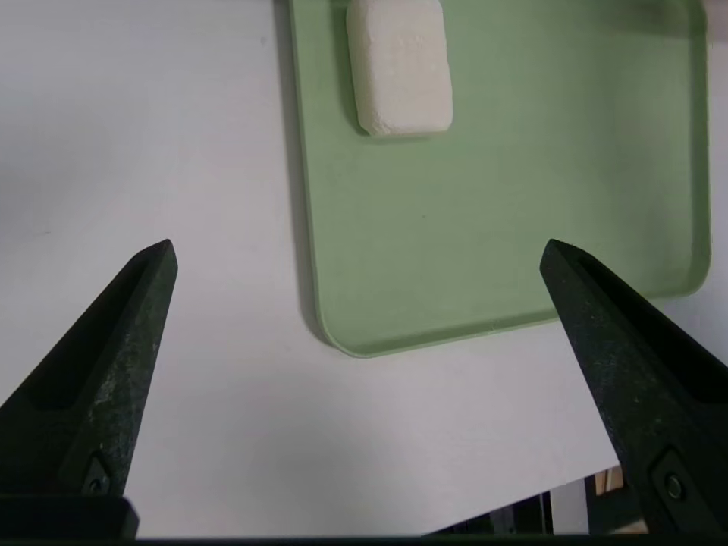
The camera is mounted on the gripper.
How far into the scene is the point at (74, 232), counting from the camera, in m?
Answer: The depth is 0.249 m.
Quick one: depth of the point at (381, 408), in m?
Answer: Somewhere near 0.337 m.
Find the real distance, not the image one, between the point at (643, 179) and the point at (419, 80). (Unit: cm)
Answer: I'd say 24.0 cm.
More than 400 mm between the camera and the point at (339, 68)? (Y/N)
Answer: N.
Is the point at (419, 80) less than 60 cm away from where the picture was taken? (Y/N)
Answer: Y.
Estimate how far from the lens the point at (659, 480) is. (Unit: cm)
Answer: Estimated at 8.5 cm.
